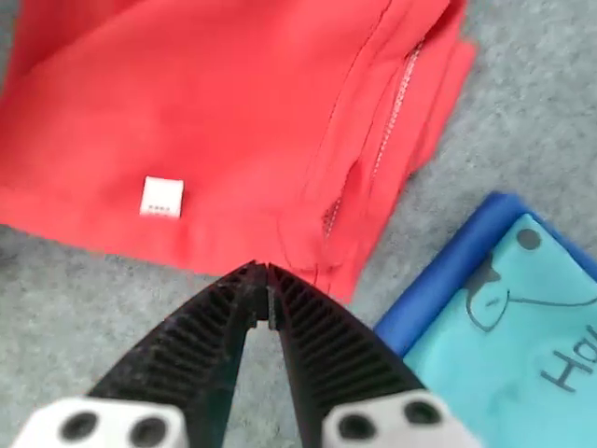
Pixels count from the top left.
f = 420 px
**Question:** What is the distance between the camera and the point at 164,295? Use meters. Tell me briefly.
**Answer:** The point at 164,295 sits about 0.219 metres away.

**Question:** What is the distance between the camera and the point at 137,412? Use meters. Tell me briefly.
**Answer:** The point at 137,412 sits about 0.075 metres away.

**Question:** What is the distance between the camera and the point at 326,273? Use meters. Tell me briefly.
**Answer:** The point at 326,273 sits about 0.202 metres away.

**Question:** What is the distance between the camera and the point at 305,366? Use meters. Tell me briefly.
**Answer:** The point at 305,366 sits about 0.092 metres away.

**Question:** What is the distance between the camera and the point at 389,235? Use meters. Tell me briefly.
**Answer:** The point at 389,235 sits about 0.216 metres away.

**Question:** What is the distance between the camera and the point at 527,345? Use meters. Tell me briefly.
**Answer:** The point at 527,345 sits about 0.212 metres away.

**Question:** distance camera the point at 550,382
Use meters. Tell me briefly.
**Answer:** The camera is 0.217 metres from the point at 550,382.

